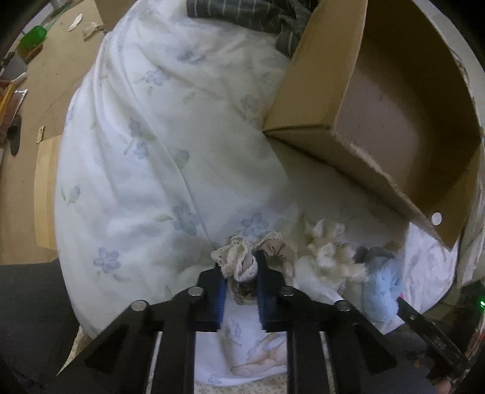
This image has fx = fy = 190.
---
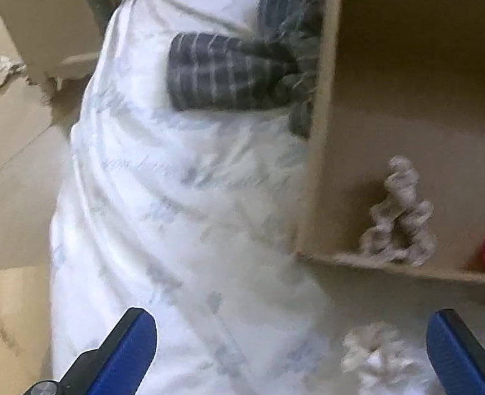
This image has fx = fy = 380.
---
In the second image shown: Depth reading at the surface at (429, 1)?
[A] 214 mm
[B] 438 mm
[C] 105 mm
[A]
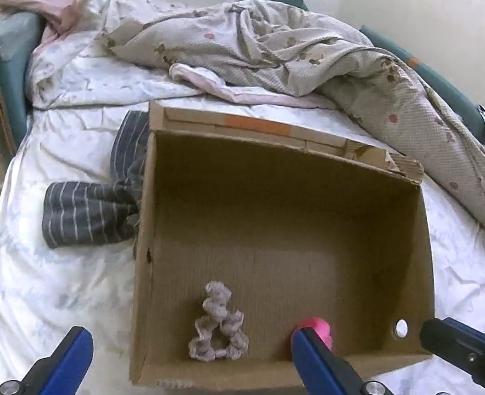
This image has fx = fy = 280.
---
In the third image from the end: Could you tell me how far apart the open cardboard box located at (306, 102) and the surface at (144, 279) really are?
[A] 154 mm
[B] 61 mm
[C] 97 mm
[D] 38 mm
[A]
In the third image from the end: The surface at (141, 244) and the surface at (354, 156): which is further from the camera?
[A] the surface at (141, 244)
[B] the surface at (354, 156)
[A]
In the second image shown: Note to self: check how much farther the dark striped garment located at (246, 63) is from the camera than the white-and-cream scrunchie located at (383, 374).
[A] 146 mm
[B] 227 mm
[A]
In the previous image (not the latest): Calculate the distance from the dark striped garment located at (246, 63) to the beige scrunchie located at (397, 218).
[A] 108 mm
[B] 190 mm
[B]
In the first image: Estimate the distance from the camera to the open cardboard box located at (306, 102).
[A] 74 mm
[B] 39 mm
[A]
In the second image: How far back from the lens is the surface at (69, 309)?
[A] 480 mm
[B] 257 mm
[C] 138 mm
[B]
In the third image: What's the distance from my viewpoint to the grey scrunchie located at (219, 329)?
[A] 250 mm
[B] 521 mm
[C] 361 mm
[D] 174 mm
[A]
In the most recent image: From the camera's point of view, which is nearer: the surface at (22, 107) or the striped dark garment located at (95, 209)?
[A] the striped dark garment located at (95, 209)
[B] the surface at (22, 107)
[A]
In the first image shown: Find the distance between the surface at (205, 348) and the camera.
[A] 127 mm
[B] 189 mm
[A]
